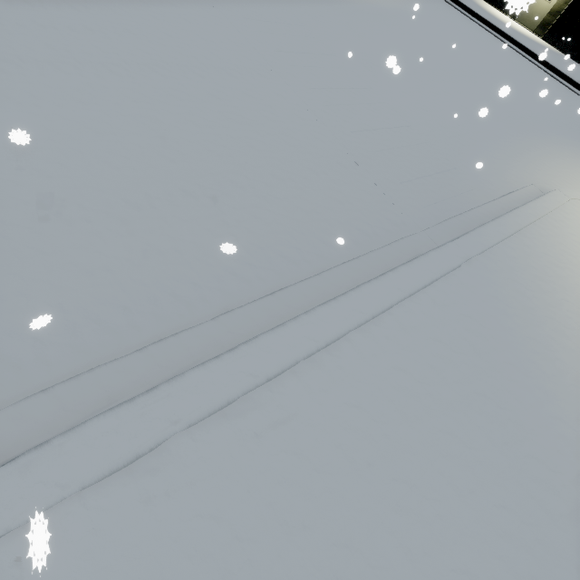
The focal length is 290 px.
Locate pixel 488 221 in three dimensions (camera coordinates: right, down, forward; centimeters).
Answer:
(317, -109, 462)

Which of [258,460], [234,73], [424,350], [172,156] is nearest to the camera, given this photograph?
[258,460]

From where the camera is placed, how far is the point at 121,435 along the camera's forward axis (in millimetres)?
1849

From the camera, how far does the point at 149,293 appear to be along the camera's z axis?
2.70m

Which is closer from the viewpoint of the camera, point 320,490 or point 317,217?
point 320,490

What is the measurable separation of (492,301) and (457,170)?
3.44 meters

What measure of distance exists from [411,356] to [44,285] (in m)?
3.38

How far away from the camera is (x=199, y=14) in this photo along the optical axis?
6078 mm

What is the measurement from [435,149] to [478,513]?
20.3ft

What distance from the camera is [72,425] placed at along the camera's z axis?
1988 mm

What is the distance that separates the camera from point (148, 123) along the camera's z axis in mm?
3867

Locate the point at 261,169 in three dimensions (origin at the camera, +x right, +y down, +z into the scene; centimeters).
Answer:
(-40, -170, 408)

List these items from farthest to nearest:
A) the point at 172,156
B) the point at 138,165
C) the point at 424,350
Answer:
1. the point at 172,156
2. the point at 138,165
3. the point at 424,350

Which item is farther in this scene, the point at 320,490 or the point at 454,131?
the point at 454,131

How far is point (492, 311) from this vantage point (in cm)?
354

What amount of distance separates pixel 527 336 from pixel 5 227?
5603 millimetres

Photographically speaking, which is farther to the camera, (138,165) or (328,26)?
(328,26)

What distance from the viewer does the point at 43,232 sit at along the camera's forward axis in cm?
270

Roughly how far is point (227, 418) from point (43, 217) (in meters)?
2.59

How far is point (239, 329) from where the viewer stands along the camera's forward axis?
2676mm

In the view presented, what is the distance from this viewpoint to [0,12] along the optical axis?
4199 millimetres

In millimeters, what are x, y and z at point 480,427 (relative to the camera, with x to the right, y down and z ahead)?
(1759, 1266, 2674)

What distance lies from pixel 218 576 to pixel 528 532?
2.41 metres
